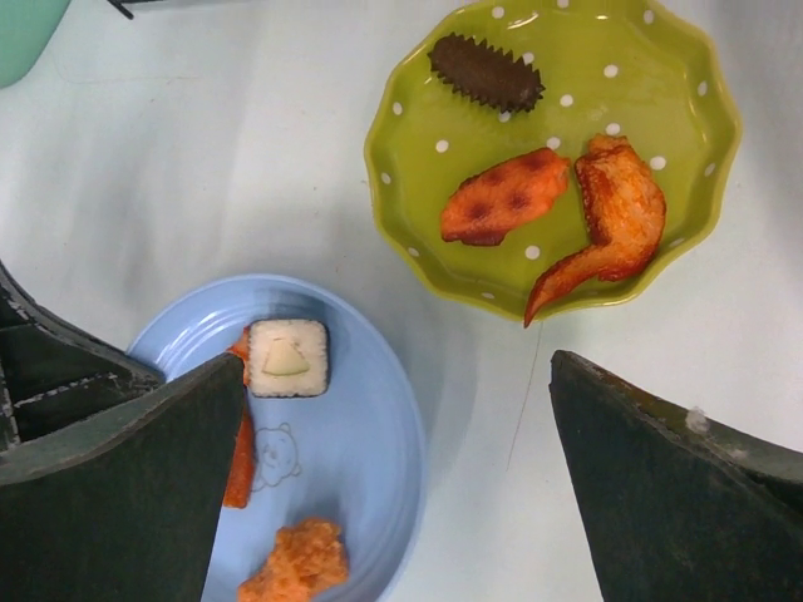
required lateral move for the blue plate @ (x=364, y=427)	left
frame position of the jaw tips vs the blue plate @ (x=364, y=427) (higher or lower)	higher
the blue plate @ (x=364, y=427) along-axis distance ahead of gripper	5.3cm
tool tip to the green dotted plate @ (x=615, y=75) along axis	20.3cm
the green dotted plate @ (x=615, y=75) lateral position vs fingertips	right 12.0cm
